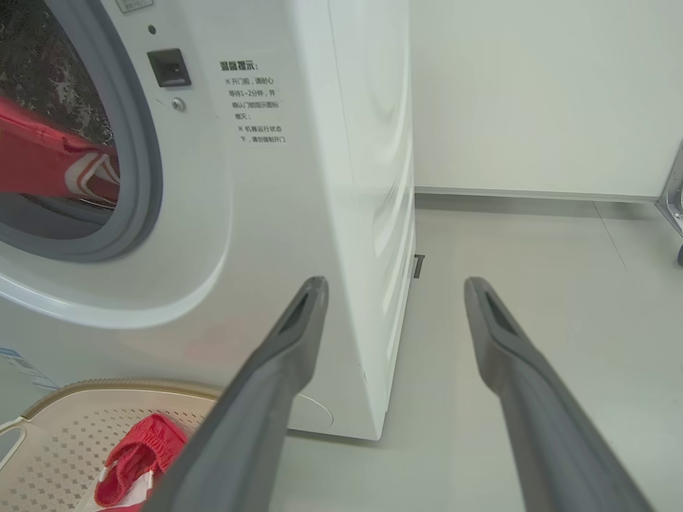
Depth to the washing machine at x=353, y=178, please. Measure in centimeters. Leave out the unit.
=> 29.1
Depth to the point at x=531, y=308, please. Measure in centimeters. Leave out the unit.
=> 61.6
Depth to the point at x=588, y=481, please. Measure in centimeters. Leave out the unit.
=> 4.8
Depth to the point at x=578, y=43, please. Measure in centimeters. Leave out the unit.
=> 62.2
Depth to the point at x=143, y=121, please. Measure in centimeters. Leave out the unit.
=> 26.2
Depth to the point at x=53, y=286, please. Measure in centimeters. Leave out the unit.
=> 41.3
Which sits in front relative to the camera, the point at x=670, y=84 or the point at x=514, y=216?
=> point at x=670, y=84
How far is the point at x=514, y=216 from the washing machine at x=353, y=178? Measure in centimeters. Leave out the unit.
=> 74.0
